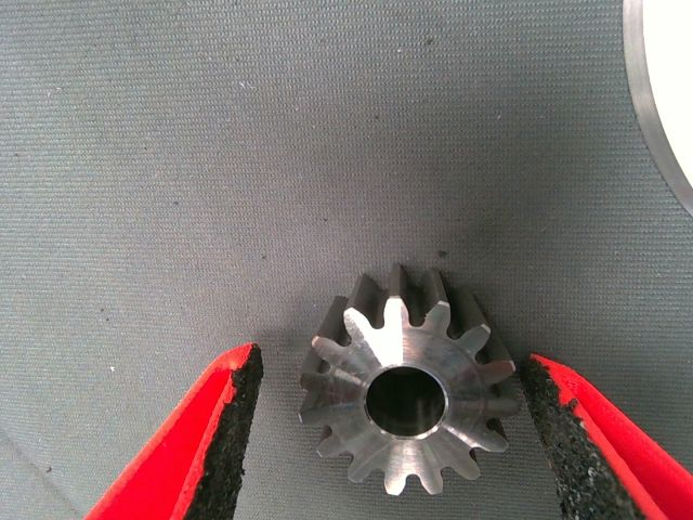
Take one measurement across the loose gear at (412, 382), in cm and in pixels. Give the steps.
Actual size ≈ 4.1 cm
Edge pixels: (312, 348), (508, 415)
Size in the image = √((508 − 312)² + (415 − 348)²) = 207 px
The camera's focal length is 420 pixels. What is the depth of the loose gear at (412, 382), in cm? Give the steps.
Depth = focal length × actual size ÷ size in the image = 420 × 4.1 ÷ 207 = 8.3 cm
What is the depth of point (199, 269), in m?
0.10
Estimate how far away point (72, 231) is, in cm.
10.5
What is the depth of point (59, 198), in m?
0.10
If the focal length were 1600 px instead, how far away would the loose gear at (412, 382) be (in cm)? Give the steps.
Depth = focal length × actual size ÷ size in the image = 1600 × 4.1 ÷ 207 = 31.7 cm
